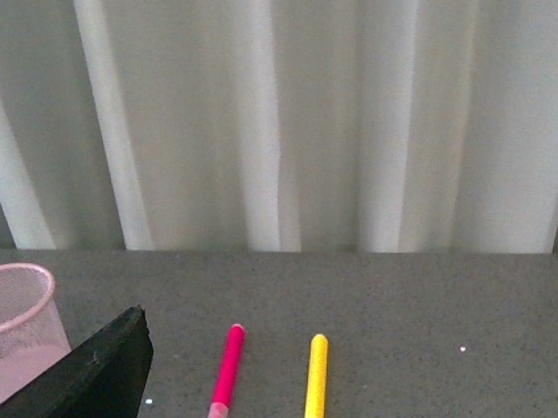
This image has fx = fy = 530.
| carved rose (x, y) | Can't see any carved rose |
| est. distance the point at x=394, y=175 to the point at x=384, y=320 | 16.7 cm |
| the pink pen at pixel x=224, y=384 range from camera | 45.9 cm |
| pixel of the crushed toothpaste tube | No crushed toothpaste tube in this image |
